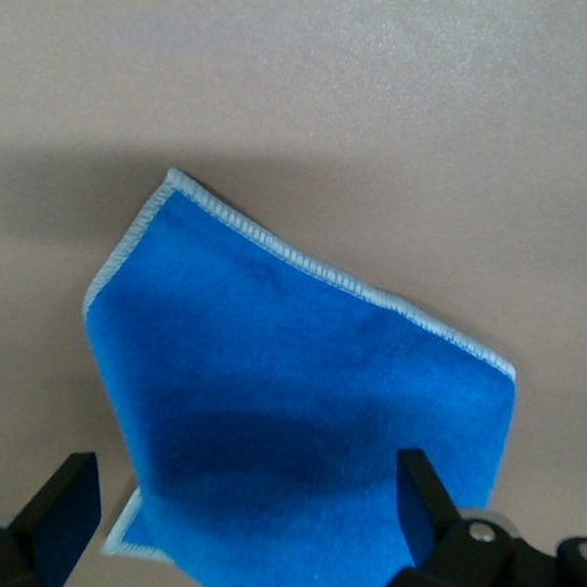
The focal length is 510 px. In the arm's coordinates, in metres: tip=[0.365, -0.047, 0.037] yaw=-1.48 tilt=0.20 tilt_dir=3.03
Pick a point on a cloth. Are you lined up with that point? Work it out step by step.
Cloth: pixel (300, 409)
Going straight down, the gripper lands at: (256, 408)
Gap right in the image ≈ 0.017 m
Gap up in the image ≈ -0.002 m
Image right, in the arm's axes = (cos(yaw), sin(yaw)) = (cos(-1.48), sin(-1.48)) = (0.091, -0.996)
Image up, in the arm's axes = (-sin(yaw), cos(yaw)) = (0.996, 0.091)
Move = gap right · image right + gap up · image up = 0.017 · (0.091, -0.996) + (-0.002) · (0.996, 0.091) = (0.000, -0.017) m
Target = tip + move = (0.365, -0.047) + (0.000, -0.017) = (0.365, -0.064) m
Distance to move = √(0.000² + (-0.017)²) = 0.017 m
Lined up (within 0.02 m)? 0.017 < 0.02, so yes
